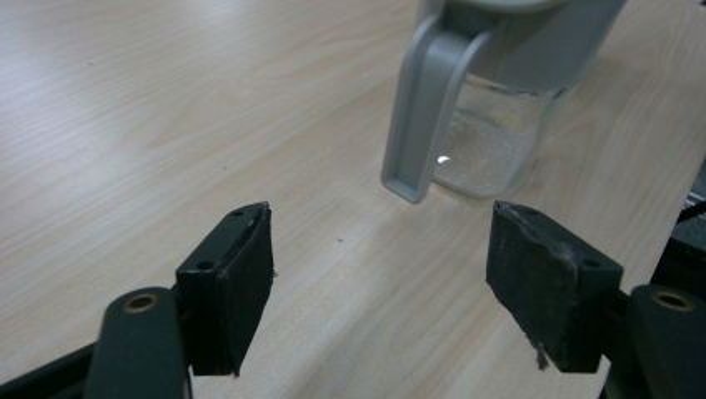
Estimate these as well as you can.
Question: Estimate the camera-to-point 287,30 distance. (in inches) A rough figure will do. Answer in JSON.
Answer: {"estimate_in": 12}

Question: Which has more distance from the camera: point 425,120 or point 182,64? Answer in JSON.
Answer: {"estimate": "point 182,64"}

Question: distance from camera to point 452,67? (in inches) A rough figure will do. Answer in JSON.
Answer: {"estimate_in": 5}

